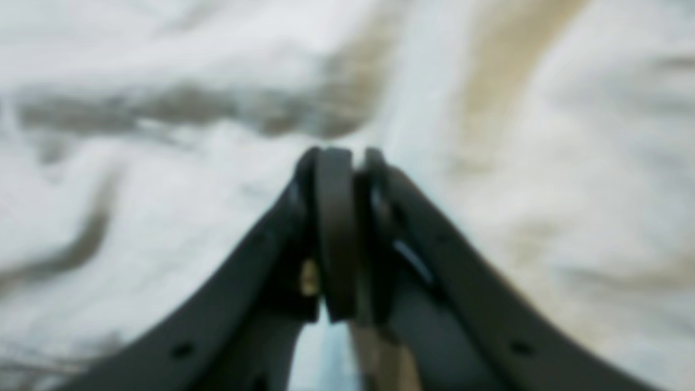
The surface at (223, 317) lies at roughly 6.5 centimetres from the camera.
The surface at (193, 371) lies at roughly 5.3 centimetres from the camera.
The surface at (538, 363) lies at roughly 5.3 centimetres from the camera.
